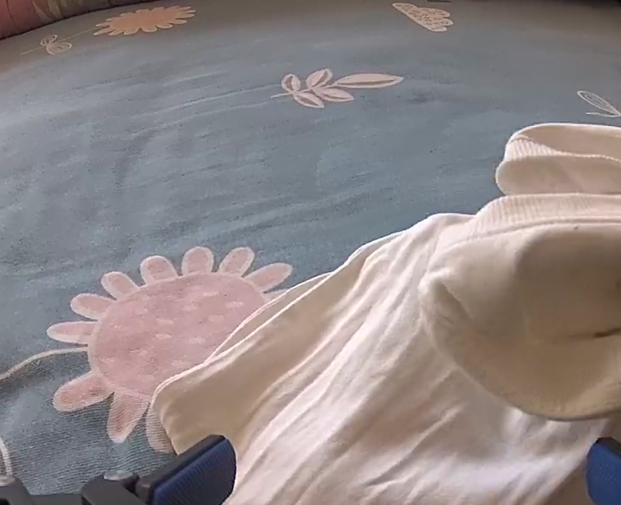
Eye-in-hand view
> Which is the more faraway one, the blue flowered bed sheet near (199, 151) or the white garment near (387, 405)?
blue flowered bed sheet
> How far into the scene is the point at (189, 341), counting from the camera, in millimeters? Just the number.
265
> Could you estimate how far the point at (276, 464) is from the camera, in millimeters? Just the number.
182
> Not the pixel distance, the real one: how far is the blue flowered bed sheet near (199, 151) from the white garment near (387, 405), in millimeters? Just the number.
294
